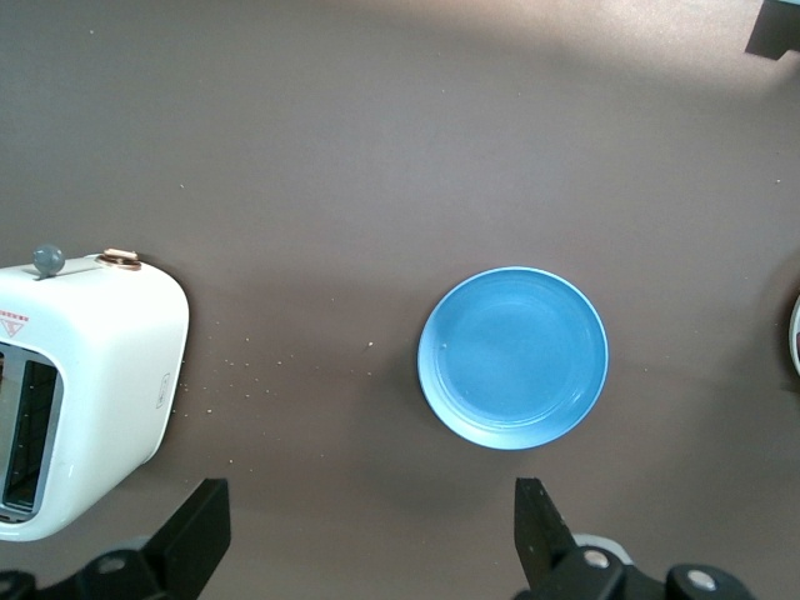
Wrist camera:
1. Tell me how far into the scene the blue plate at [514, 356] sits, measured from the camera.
52.8 centimeters from the camera.
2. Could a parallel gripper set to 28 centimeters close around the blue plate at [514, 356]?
Yes.
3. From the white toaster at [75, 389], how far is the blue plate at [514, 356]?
Roughly 40.5 centimeters.
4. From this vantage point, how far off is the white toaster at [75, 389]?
The white toaster at [75, 389] sits about 37.1 centimeters away.
